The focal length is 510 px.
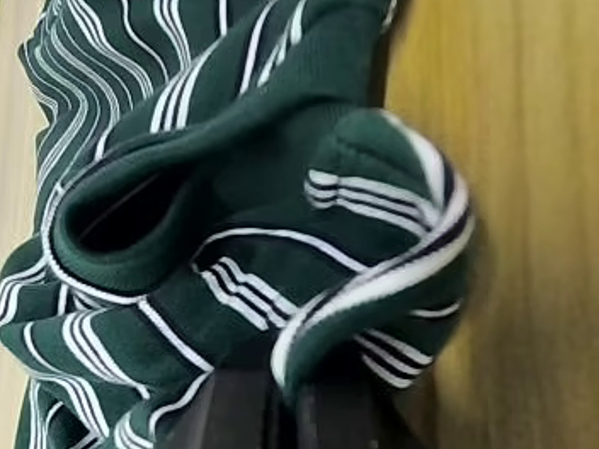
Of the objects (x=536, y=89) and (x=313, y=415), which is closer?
(x=313, y=415)

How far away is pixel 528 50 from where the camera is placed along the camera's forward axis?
0.10m

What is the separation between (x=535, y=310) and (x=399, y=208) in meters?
0.03

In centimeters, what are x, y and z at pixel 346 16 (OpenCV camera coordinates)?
(0.9, -3.9, 10.3)

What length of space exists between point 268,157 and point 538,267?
0.171ft

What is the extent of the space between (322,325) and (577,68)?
6.0 centimetres

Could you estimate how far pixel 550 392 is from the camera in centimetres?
8.2

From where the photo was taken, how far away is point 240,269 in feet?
0.34

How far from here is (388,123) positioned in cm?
9.0

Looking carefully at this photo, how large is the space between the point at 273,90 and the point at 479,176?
0.04m

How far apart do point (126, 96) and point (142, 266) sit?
93mm

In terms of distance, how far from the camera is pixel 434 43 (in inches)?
4.20

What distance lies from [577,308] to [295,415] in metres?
0.05

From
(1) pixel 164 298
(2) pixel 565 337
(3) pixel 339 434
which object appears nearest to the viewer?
(3) pixel 339 434

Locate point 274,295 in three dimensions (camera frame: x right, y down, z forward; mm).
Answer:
(-5, 14, 97)

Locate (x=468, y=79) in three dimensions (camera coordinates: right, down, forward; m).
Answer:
(0.031, -0.027, 0.101)

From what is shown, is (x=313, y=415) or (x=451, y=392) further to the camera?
(x=451, y=392)

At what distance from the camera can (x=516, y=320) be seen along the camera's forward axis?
8.6 centimetres

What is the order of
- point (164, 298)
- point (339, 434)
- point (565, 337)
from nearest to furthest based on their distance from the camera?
point (339, 434) < point (565, 337) < point (164, 298)

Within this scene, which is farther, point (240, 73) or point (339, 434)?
point (240, 73)

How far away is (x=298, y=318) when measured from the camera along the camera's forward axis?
75mm

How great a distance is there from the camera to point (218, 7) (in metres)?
0.14

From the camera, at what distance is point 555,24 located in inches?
3.65
